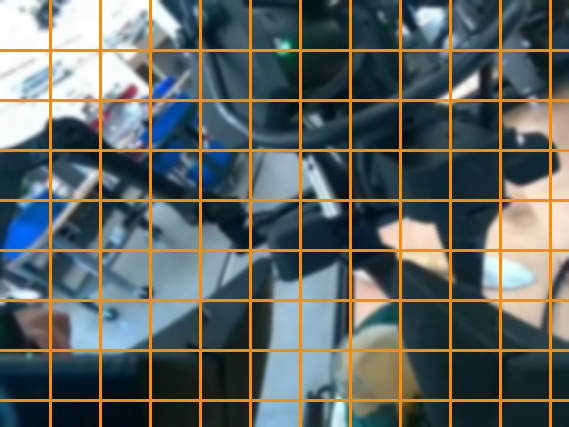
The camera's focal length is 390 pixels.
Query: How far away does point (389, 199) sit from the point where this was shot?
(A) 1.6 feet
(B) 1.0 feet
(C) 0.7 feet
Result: (C) 0.7 feet
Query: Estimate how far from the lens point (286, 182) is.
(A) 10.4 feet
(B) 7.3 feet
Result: (A) 10.4 feet
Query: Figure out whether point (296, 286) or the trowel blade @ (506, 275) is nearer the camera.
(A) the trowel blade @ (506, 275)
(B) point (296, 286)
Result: (A) the trowel blade @ (506, 275)
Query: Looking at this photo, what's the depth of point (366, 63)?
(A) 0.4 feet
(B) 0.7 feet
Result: (B) 0.7 feet
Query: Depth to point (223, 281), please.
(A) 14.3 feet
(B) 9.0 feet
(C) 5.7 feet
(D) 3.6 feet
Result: (B) 9.0 feet
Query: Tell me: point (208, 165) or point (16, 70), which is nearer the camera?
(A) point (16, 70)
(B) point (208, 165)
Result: (B) point (208, 165)
